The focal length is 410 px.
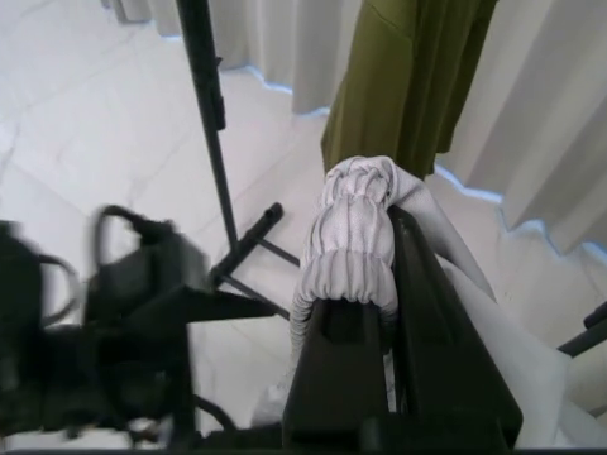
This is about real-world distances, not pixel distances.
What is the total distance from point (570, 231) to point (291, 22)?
3.488 feet

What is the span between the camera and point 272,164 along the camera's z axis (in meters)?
1.33

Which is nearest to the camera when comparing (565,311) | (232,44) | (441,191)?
(565,311)

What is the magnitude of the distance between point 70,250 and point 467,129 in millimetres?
1149

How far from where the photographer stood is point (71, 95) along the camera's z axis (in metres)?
1.48

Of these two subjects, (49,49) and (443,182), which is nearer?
(443,182)

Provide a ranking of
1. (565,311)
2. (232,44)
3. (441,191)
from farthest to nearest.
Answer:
1. (232,44)
2. (441,191)
3. (565,311)

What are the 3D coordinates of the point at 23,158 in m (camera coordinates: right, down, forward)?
(-0.844, -0.208, 1.304)

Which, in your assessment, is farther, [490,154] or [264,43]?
[264,43]

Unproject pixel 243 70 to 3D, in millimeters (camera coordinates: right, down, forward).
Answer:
(-228, -606, 1596)

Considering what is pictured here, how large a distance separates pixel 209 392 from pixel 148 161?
747mm

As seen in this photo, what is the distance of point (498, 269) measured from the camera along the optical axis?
3.695 ft

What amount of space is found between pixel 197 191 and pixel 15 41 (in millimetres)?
1045

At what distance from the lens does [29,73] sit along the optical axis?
1.53m

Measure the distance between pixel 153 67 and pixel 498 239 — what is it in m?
1.38

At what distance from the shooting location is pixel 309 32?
1257mm

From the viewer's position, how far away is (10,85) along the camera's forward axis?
1.49 m

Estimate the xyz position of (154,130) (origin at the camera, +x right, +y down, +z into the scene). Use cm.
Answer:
(-48.9, -32.1, 140.0)

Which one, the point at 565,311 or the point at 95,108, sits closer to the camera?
the point at 565,311

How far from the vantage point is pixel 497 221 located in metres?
1.23

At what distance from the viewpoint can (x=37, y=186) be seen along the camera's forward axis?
4.094 ft

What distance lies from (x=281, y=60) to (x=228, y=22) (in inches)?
8.95

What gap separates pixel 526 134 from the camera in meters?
1.06
